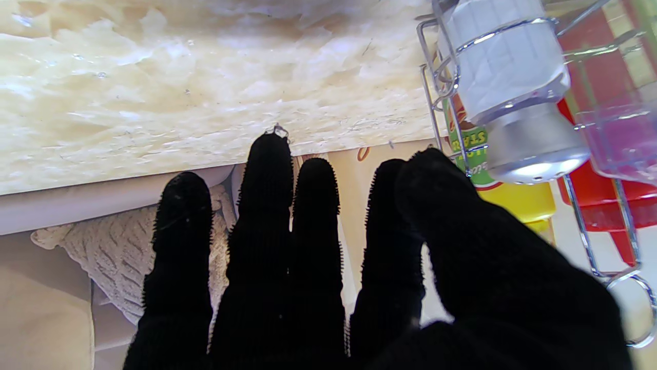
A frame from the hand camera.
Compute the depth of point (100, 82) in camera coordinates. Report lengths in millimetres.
159 millimetres

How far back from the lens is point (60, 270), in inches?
12.5 inches

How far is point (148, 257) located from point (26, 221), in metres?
0.148 metres

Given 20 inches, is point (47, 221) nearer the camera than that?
yep

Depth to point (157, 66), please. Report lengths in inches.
6.1 inches

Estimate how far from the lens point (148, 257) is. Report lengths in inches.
13.3 inches

